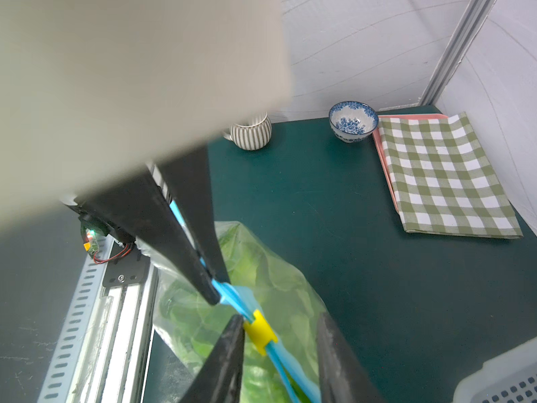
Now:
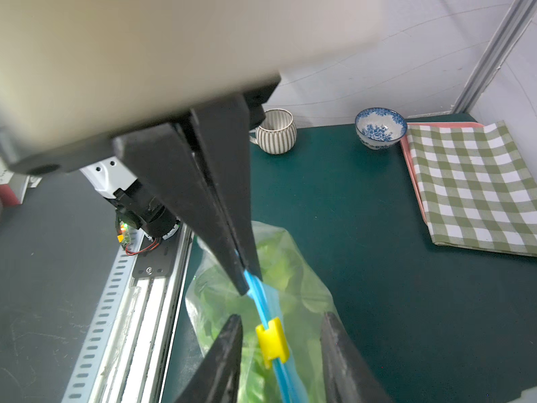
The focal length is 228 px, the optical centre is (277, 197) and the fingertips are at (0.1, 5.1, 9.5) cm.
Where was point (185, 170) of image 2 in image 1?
[138, 187]
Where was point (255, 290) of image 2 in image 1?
[229, 294]
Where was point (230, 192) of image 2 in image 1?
[190, 203]
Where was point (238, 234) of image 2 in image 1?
[202, 245]
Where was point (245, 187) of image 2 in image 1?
[207, 197]
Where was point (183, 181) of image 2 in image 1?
[137, 199]
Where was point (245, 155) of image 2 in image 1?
[205, 164]
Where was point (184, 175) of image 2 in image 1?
[138, 192]
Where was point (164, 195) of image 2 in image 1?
[117, 214]
